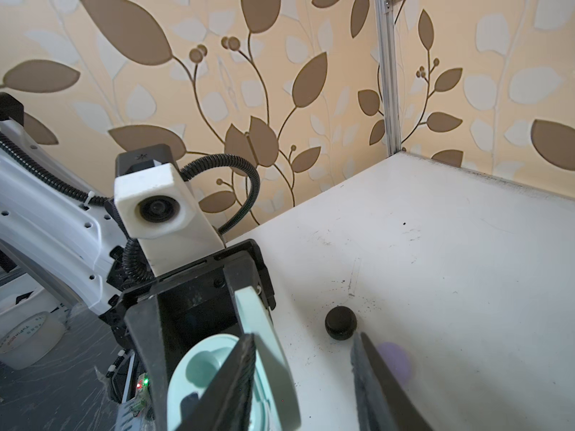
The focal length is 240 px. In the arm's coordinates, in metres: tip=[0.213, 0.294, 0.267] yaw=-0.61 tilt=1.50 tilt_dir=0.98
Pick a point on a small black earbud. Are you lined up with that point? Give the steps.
Small black earbud: at (340, 322)
Going straight down, the gripper lands: below the image
Gap right in the image ≈ 0.000 m
Gap up in the image ≈ 0.176 m
Image right, in the arm's axes = (cos(yaw), sin(yaw)) = (cos(-0.61), sin(-0.61)) = (0.820, -0.573)
Image up, in the arm's axes = (-sin(yaw), cos(yaw)) = (0.573, 0.820)
Move = gap right × image right + gap up × image up = 0.000 × (0.820, -0.573) + 0.176 × (0.573, 0.820) = (0.101, 0.144) m
Target = tip + move = (0.213, 0.294) + (0.101, 0.144) = (0.314, 0.438) m
Length of the move = √(0.101² + 0.144²) = 0.176 m
Lined up (within 0.02 m)? 0.176 ≥ 0.02, so no
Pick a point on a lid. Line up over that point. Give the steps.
Lid: at (263, 336)
Going straight down, the gripper lands: below the image
Gap right in the image ≈ -0.024 m
Gap up in the image ≈ 0.021 m
Image right, in the arm's axes = (cos(yaw), sin(yaw)) = (cos(-0.61), sin(-0.61)) = (0.820, -0.573)
Image up, in the arm's axes = (-sin(yaw), cos(yaw)) = (0.573, 0.820)
Move = gap right × image right + gap up × image up = -0.024 × (0.820, -0.573) + 0.021 × (0.573, 0.820) = (-0.008, 0.031) m
Target = tip + move = (0.213, 0.294) + (-0.008, 0.031) = (0.205, 0.325) m
Length of the move = √((-0.008)² + 0.031²) = 0.032 m
Lined up already (within 0.02 m)? 0.032 ≥ 0.02, so no
